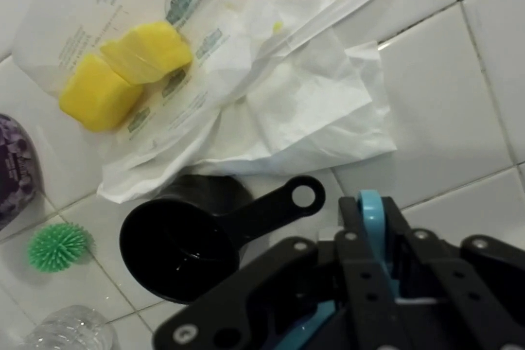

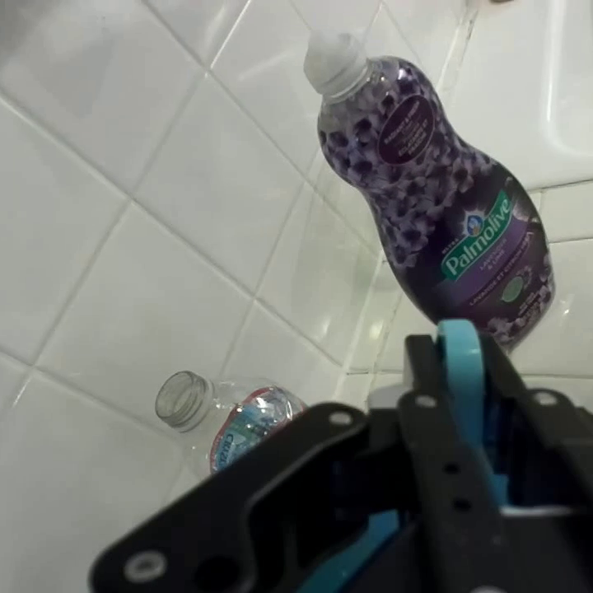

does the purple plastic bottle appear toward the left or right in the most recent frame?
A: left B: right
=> B: right
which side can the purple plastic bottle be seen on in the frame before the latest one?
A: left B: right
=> A: left
